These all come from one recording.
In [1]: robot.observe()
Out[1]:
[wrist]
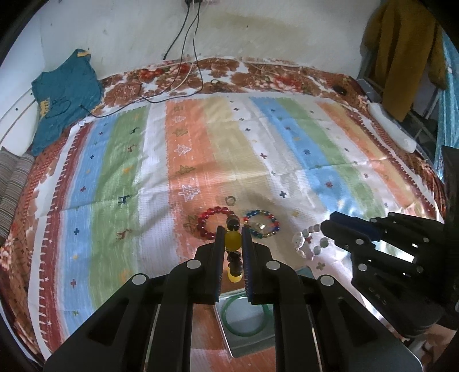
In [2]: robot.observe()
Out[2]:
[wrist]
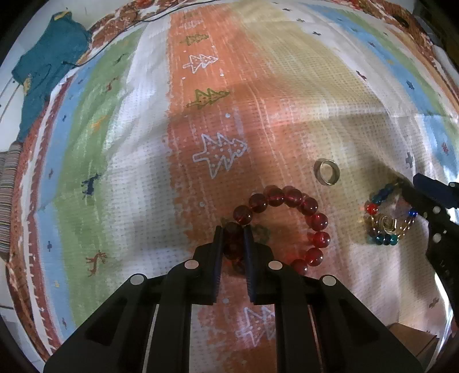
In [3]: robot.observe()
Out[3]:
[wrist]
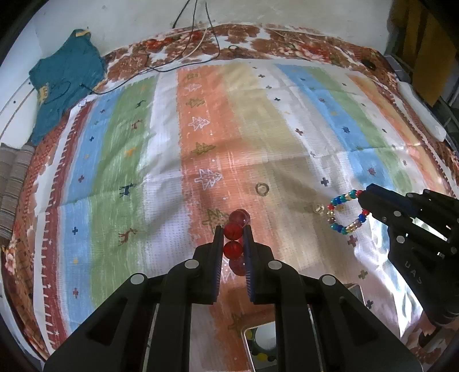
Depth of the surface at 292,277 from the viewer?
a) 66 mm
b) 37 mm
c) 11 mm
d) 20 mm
a
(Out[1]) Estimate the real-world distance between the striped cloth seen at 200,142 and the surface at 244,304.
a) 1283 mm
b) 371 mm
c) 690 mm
b
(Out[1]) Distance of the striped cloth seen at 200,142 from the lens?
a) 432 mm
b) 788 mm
a
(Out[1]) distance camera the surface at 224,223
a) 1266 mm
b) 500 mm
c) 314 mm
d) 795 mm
c
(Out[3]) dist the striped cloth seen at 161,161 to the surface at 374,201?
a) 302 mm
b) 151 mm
a
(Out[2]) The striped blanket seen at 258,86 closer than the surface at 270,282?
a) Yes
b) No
b
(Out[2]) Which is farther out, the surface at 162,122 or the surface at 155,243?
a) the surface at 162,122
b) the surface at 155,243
a
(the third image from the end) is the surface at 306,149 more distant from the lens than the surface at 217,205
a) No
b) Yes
b
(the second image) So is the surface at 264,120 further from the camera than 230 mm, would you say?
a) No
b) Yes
a
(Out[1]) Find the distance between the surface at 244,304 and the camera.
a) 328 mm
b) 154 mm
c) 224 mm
c
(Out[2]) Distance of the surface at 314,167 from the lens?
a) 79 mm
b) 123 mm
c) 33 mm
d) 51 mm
b
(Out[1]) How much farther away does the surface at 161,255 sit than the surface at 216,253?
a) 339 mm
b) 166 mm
b
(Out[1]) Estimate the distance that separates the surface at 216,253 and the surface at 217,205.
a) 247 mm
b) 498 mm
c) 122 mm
a
